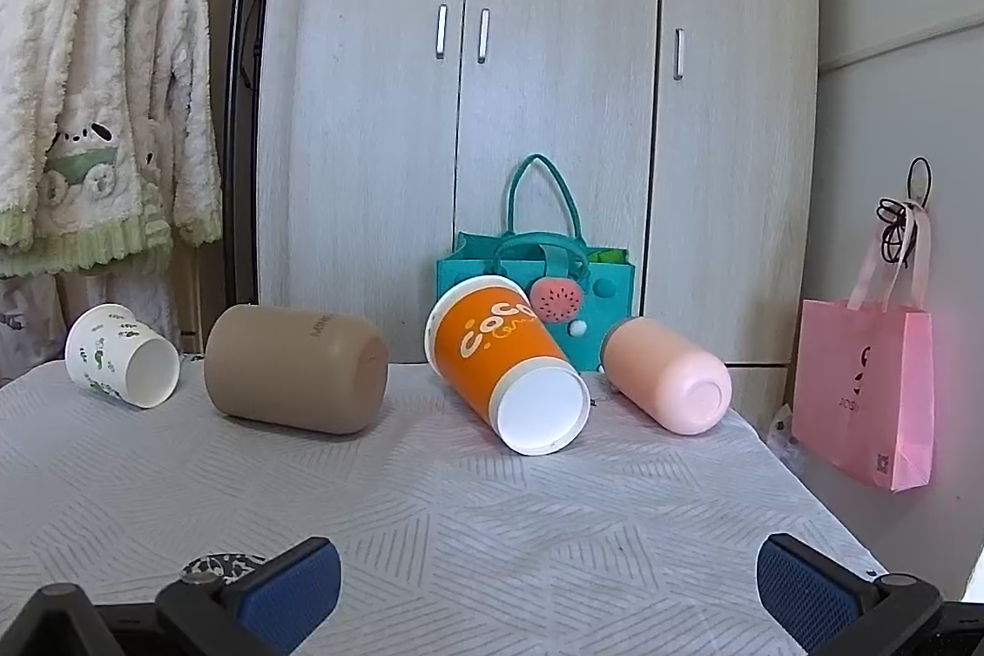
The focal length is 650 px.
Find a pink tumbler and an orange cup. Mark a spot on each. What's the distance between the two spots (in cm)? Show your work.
Pink tumbler: at (680, 383), depth ≈ 41.8 cm
Orange cup: at (487, 341), depth ≈ 40.7 cm
Offset in the image plane ≈ 12.8 cm
Depth offset = 41.8 − 40.7 = 1.1 cm
Straight-line distance = √(offset in the image plane² + depth offset²) = √(12.8² + 1.1²) = 12.8 cm
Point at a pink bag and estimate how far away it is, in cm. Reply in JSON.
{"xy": [865, 380], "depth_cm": 92.5}
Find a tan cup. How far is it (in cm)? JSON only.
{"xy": [274, 364], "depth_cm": 36.6}
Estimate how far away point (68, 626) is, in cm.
6.7
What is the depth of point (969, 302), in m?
0.759
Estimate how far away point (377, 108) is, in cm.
100.8
